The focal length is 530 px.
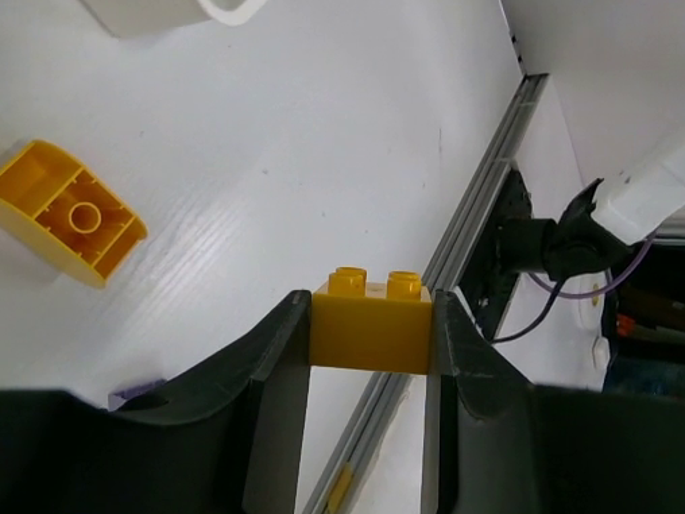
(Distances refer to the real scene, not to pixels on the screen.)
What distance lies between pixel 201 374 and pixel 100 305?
20.7 cm

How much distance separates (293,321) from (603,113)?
0.75 meters

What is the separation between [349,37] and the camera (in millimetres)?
412

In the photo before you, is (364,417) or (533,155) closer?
(364,417)

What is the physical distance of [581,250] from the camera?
0.51 meters

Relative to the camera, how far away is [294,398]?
0.414 feet

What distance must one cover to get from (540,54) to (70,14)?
627 millimetres

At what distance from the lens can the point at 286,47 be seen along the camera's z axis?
362mm

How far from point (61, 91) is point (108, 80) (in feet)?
0.08

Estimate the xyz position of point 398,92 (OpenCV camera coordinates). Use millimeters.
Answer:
(50, -146, 464)

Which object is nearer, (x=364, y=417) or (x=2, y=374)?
(x=2, y=374)

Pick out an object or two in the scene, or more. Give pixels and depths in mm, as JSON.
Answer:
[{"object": "yellow lego", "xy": [371, 321], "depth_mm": 134}]

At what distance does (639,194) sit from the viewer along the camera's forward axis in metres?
0.45

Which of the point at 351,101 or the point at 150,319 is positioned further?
the point at 351,101

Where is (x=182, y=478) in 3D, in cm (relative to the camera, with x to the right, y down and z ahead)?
(-1.8, 2.5, 6.2)

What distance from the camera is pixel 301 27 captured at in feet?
1.22

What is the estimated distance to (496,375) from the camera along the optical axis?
0.09 m

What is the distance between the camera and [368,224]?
1.436 feet
